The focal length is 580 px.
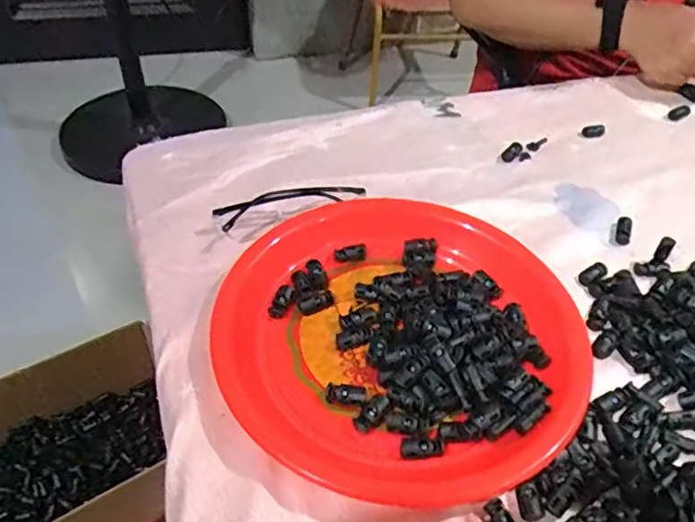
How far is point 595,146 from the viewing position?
62.3cm

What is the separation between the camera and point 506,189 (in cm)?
56.6

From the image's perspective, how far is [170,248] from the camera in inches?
19.44

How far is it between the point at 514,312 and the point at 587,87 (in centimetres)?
38.4

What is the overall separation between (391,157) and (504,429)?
307mm

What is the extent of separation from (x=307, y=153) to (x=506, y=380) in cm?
32.1

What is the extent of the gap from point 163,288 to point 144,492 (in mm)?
324

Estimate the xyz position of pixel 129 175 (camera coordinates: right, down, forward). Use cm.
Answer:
(-20.8, -8.1, 55.4)

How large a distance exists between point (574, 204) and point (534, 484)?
0.937ft

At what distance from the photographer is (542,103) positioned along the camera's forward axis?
66.5 centimetres

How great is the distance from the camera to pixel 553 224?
1.739ft

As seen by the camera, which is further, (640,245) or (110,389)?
(110,389)

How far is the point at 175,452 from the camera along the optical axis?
36.4 cm

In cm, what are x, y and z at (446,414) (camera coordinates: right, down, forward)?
(6.5, 10.1, 37.9)

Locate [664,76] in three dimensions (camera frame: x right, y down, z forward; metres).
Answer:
(0.371, -0.216, 0.695)

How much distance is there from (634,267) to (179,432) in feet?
1.267

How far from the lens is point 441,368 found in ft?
1.273

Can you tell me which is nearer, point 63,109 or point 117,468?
point 117,468

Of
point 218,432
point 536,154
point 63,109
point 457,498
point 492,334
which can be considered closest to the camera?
point 457,498

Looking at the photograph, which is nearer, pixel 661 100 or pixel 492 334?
pixel 492 334

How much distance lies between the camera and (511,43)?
2.679 feet

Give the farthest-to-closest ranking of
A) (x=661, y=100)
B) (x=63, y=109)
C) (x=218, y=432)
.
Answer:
(x=63, y=109) > (x=661, y=100) > (x=218, y=432)

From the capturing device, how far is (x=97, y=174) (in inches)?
55.28
